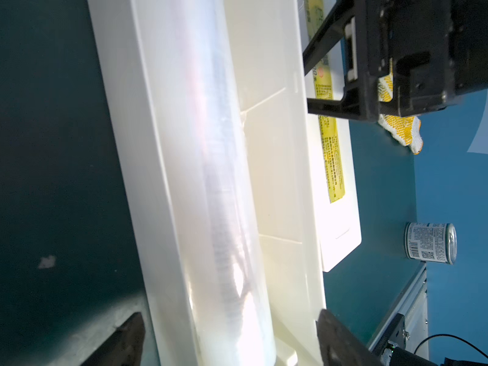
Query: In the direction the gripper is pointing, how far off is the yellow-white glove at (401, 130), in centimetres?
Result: 31.1 cm
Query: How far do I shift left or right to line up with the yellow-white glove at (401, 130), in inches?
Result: right: 12.0 in
